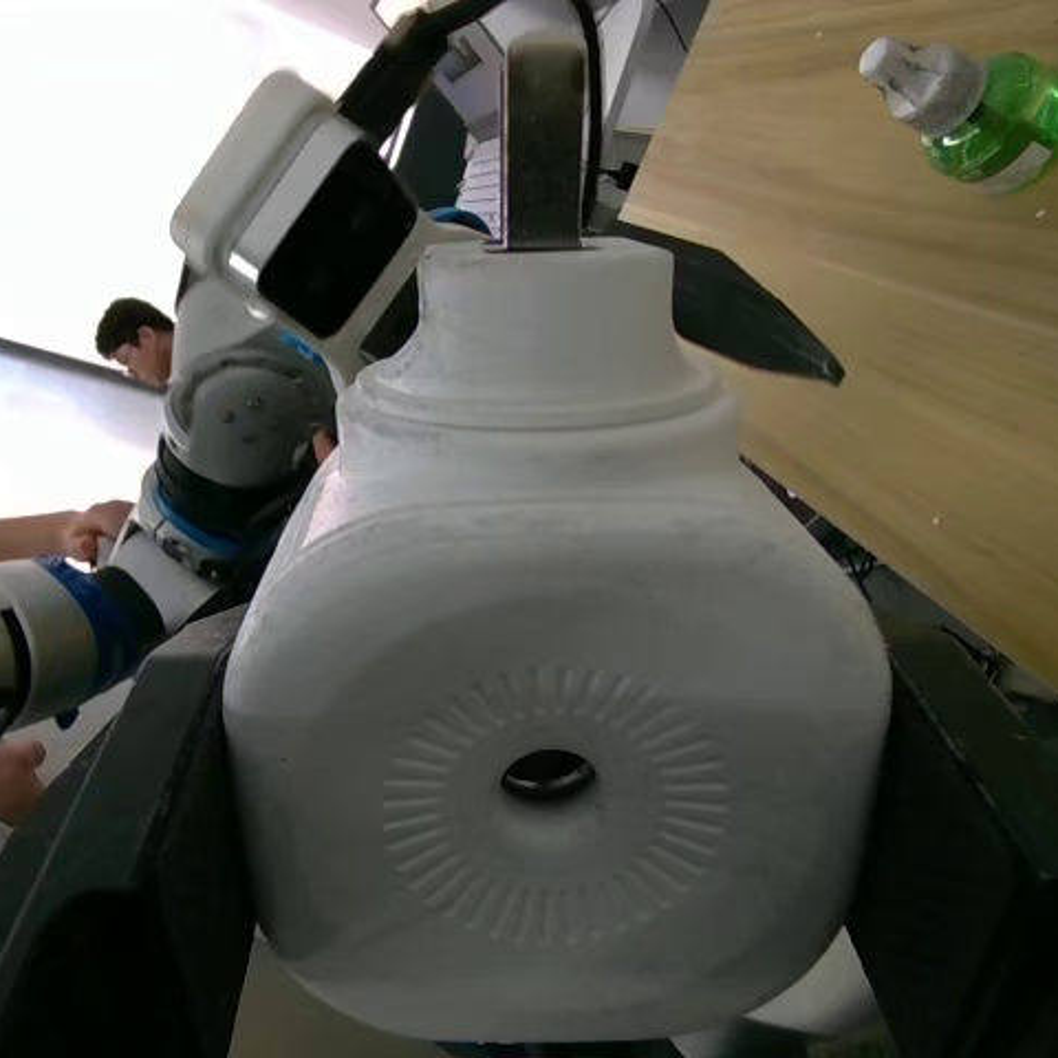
**Suppose a sheet of paper hides the photo's left half. Would most of the white cap at pixel [931, 87] be hidden?
Options: no | yes**
no

**To put the white cap at pixel [931, 87] at the image centre by turning the camera, should the camera turn left or right?
Options: right | left**
right

